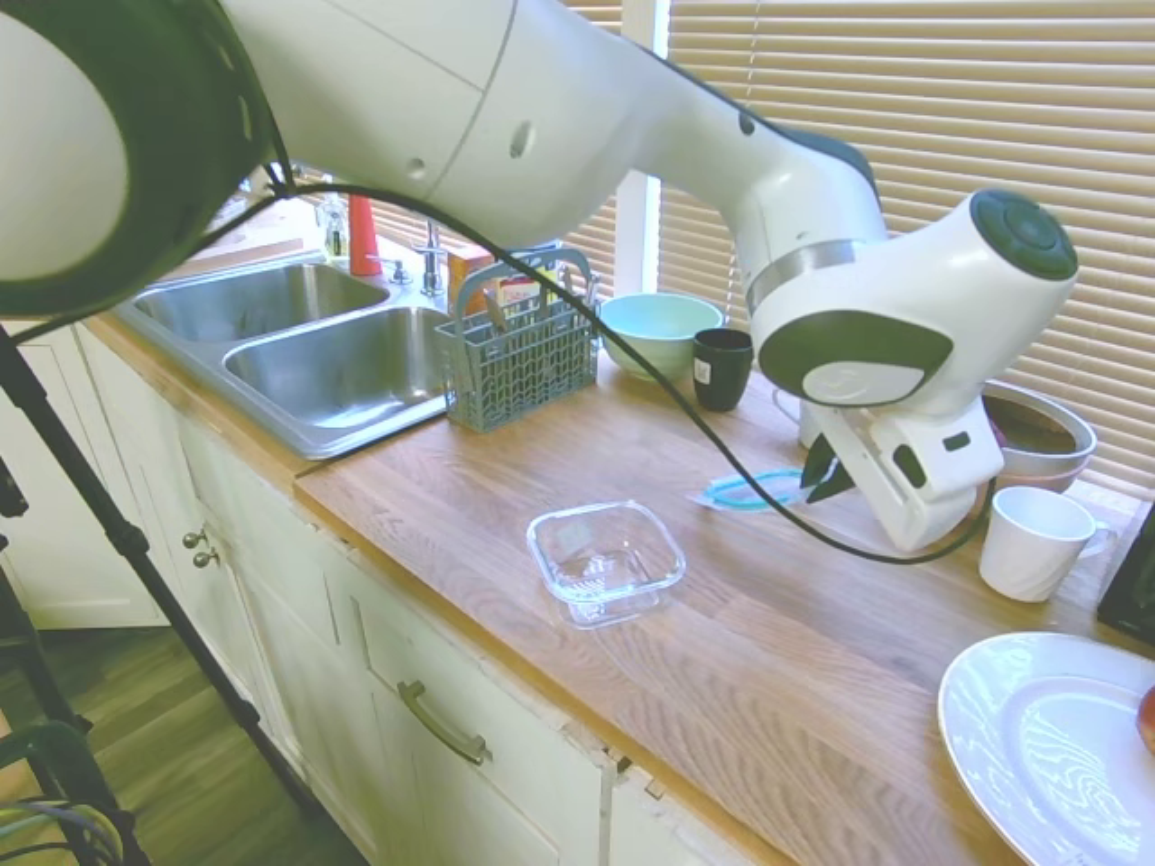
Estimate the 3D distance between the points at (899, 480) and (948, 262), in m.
0.20
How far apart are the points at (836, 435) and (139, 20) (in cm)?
53.0
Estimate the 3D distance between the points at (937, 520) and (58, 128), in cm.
52.1
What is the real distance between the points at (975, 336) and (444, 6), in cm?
33.1
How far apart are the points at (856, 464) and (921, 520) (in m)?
0.08
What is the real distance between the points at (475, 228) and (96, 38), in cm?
14.6
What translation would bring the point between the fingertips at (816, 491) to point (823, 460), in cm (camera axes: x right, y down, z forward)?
-1.0, -3.1, -4.8
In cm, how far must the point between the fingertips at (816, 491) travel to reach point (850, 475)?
8.3
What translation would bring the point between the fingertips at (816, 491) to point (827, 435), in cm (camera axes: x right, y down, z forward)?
-1.2, -5.3, -6.5
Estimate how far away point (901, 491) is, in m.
0.53
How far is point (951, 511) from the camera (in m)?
0.50
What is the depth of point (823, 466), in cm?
63.6
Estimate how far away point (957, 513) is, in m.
0.51
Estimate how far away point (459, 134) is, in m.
0.27
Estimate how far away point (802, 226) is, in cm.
42.2
